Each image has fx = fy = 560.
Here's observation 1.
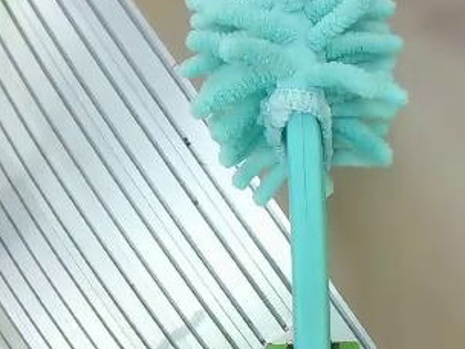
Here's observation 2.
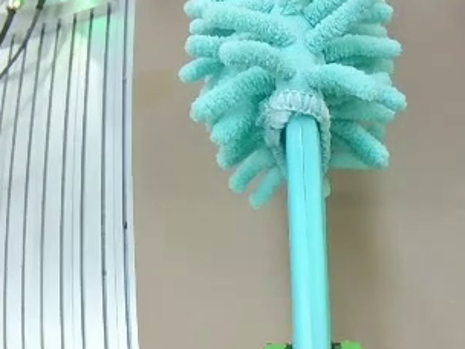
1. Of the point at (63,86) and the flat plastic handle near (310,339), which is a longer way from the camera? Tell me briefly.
The point at (63,86) sits farther back.
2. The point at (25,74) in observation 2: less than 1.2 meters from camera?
Yes
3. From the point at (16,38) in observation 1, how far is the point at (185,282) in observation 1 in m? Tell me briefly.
My estimate is 0.340 meters.
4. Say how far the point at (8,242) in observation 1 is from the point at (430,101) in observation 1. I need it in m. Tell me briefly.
Around 0.505 meters.
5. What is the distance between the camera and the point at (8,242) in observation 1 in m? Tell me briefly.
0.637 meters.
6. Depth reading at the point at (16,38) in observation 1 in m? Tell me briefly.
0.606 meters from the camera.
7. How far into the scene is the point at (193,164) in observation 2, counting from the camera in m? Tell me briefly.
Depth: 0.536 meters.
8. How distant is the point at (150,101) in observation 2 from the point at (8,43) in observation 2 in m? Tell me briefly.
0.416 meters
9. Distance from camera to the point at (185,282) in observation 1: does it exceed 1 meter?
No
